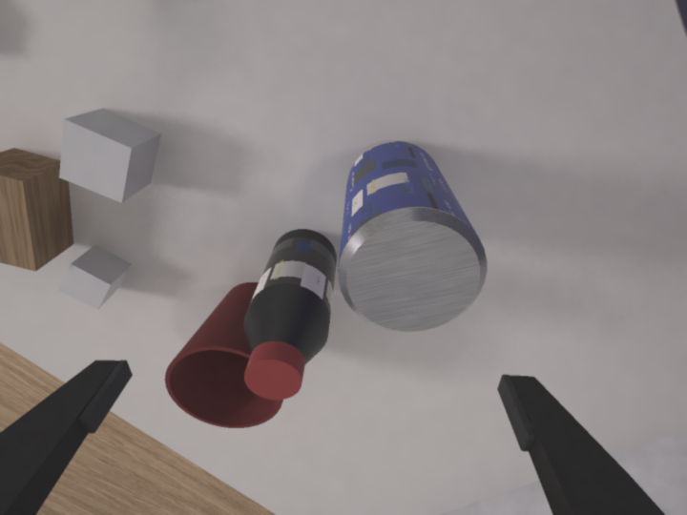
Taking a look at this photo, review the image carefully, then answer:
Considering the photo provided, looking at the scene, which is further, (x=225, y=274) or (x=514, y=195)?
(x=225, y=274)

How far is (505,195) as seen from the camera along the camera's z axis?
10.70 inches

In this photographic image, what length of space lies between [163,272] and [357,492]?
14.32 inches

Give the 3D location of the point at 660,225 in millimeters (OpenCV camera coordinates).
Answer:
(233, -23, 278)

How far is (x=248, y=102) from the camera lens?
0.247m

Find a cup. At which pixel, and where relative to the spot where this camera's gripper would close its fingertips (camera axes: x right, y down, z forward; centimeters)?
(218, 372), offset (-9.0, 5.7, 18.9)

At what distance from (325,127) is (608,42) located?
174 mm

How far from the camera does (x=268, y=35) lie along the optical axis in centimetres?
22.8

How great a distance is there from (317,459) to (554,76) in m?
0.436

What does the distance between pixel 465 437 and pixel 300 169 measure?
1.103 feet

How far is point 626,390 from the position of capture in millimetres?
365

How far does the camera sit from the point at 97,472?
85.17 inches

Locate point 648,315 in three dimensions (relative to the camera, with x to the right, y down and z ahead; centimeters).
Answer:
(25.7, 4.9, 31.9)

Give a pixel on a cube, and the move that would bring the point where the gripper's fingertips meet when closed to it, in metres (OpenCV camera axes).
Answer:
(108, 154), offset (-0.133, -0.097, 0.117)

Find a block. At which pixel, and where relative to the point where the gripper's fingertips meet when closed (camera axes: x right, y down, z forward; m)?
(32, 210), offset (-0.198, -0.066, 0.140)

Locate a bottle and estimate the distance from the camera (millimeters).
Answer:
(289, 313), 211 millimeters

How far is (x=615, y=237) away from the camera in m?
0.285

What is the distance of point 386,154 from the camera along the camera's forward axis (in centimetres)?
22.7

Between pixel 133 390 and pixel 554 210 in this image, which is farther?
pixel 133 390

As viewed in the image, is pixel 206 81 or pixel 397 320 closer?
pixel 397 320

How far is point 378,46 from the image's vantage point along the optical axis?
0.748ft

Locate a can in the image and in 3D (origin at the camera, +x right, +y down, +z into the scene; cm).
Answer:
(406, 242), at (2.6, -0.6, 15.7)
